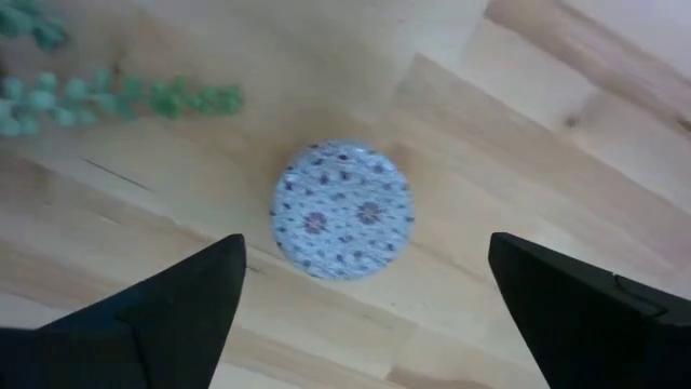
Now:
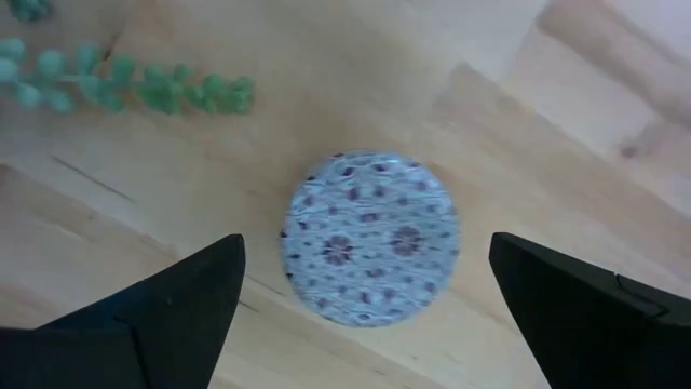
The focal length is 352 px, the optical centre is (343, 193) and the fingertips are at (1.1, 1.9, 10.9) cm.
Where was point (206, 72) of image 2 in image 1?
[202, 81]
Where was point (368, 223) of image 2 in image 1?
[337, 201]
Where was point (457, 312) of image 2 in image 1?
[421, 265]
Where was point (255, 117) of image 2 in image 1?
[245, 115]
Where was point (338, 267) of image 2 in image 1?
[316, 236]
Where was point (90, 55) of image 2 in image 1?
[104, 77]
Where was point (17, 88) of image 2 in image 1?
[55, 113]
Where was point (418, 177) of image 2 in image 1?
[375, 163]
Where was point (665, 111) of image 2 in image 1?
[603, 84]
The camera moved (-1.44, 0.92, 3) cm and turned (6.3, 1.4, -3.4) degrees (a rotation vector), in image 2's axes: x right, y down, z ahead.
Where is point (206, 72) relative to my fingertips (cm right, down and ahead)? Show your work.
Same point in image 1: (202, 81)
Lens distortion: small
With the camera's turn undone = (202, 81) rotated by (-6.3, -1.4, 3.4) degrees = (202, 113)
Shift in y = 113 - 72 = 41 px
Pixels from centre = 113 - 193 = -80 px
Depth = (focal length · move down - pixels from centre · move ahead) / shift = (352 · 0.92 - (-80) · 3) / 41 = (323.84 - (-240)) / 41 = 563.84 / 41 = 13.8 cm
Right of the camera = (x - centre x) · depth / focal length = (206 - 343) · 13.8 / 352 = -5.4 cm
Down from the camera = (y - centre y) · depth / focal length = (72 - 193) · 13.8 / 352 = -4.7 cm
Offset = (right, down, depth) - fingertips = (-5.4, -4.7, 13.8) - (1.1, 1.9, 10.9) = (-6.5, -6.6, 2.9) cm
Would closing now pinch that exact spot? no
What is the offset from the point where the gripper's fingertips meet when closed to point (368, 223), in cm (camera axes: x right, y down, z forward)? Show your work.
Same point in image 1: (337, 201)
Lens distortion: small
With the camera's turn undone = (337, 201) rotated by (-6.3, -1.4, 3.4) degrees = (327, 239)
Shift in x = 327 - 368 = -41 px
Pixels from centre = 327 - 343 = -16 px
Depth = (focal length · move right - pixels from centre · move ahead) / shift = (352 · (-1.44) - (-16) · 3) / (-41) = (-506.88 - (-48)) / (-41) = -458.88 / (-41) = 11.2 cm
Right of the camera = (x - centre x) · depth / focal length = (368 - 343) · 11.2 / 352 = 0.8 cm
Down from the camera = (y - centre y) · depth / focal length = (223 - 193) · 11.2 / 352 = 1.0 cm
Offset = (right, down, depth) - fingertips = (0.8, 1.0, 11.2) - (1.1, 1.9, 10.9) = (-0.3, -0.9, 0.3) cm
Would closing now pinch that exact spot? maybe
